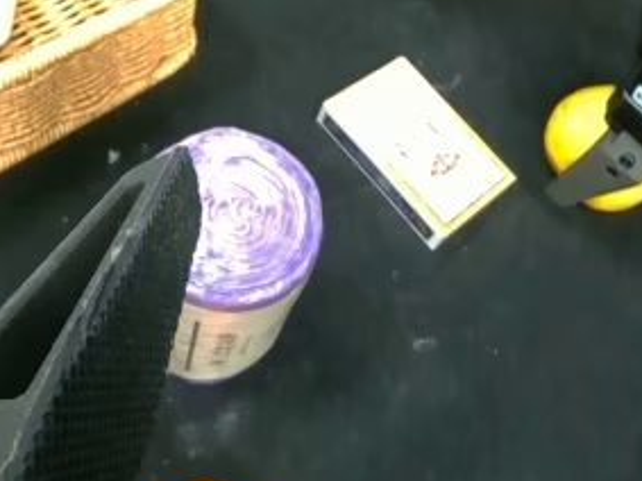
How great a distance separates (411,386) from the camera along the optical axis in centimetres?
35.0

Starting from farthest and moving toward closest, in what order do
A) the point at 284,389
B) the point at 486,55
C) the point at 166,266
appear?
the point at 486,55 → the point at 284,389 → the point at 166,266

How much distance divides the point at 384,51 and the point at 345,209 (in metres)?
0.112

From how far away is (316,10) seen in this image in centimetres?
43.1

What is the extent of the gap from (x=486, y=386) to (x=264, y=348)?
11.7 cm

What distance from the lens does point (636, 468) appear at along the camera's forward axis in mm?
357

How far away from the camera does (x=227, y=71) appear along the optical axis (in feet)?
1.311

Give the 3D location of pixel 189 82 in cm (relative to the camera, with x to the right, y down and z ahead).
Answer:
(-6.7, -8.3, 39.2)

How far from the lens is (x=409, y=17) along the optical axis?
1.463 ft

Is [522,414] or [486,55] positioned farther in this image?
[486,55]

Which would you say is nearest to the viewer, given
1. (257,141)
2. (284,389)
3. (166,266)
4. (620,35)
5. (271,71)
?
(166,266)

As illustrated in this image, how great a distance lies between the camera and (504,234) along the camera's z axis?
1.300 feet

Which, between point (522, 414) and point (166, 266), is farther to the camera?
point (522, 414)

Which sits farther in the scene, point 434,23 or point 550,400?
point 434,23

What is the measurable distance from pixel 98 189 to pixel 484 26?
0.843ft

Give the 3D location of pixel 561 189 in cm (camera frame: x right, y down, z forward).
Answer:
(13.1, -2.8, 38.6)

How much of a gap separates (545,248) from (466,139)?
0.075 m

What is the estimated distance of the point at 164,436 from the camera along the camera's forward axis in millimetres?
319

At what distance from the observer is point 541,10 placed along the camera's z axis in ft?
1.556

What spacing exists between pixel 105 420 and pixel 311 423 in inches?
9.82

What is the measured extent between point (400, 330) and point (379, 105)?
0.395ft

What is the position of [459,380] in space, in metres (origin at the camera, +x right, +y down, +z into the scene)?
(0.068, 0.068, 0.357)

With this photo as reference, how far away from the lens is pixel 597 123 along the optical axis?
38.6cm
